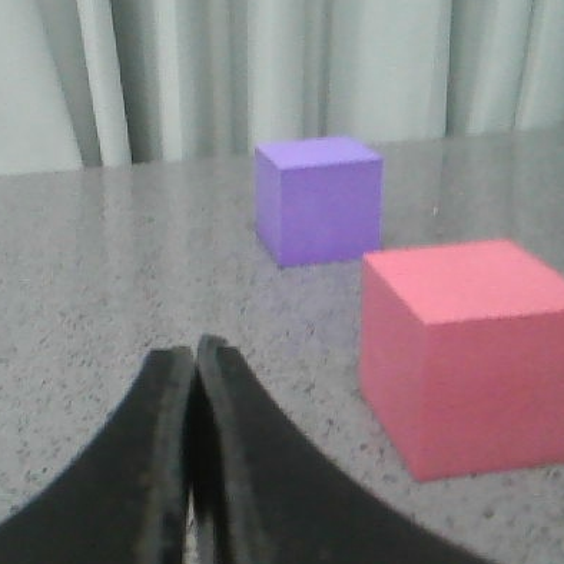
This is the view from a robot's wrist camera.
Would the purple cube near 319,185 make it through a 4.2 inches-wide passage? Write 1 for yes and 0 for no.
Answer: 1
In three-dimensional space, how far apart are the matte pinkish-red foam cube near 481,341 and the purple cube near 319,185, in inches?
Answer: 7.3 inches
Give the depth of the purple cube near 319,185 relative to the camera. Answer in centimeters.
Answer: 39.8 centimeters
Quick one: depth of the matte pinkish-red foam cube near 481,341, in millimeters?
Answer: 224 millimeters
